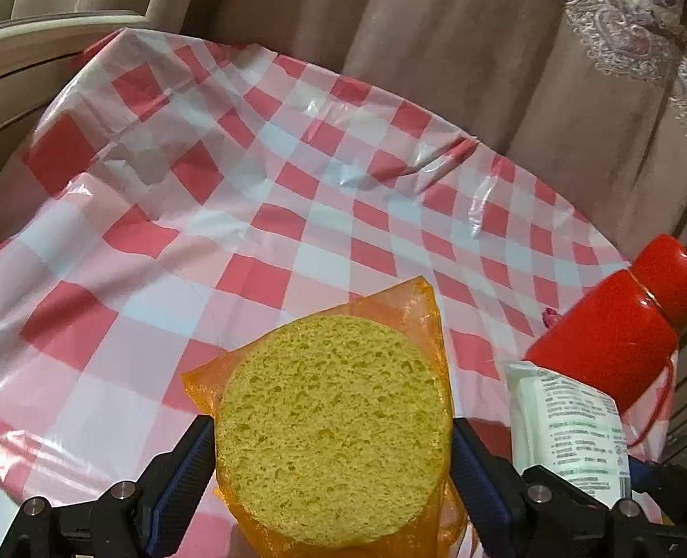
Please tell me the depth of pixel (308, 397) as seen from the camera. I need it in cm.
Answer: 9.7
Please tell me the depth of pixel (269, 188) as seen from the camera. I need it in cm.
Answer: 42.0
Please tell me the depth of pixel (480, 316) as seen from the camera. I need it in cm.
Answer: 39.4
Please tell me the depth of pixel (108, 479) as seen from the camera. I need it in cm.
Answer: 12.3
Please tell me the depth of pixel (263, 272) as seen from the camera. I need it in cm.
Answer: 30.1
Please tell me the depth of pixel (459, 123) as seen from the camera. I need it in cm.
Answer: 55.8
